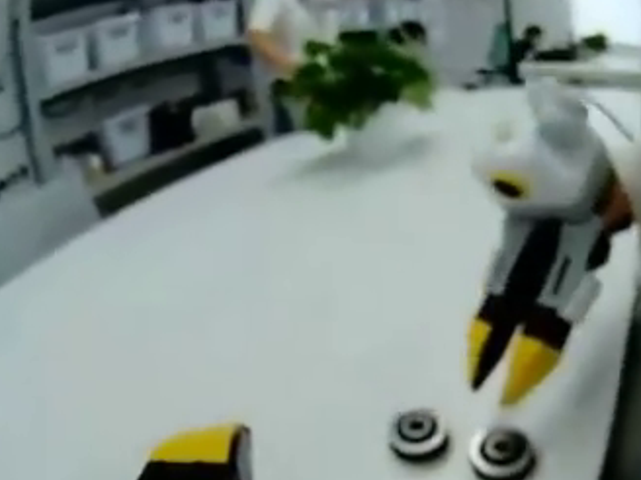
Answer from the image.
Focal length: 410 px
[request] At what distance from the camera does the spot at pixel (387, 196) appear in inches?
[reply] 28.8
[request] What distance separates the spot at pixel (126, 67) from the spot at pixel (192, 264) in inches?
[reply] 68.6
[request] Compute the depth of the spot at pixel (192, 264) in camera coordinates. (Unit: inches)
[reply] 26.1
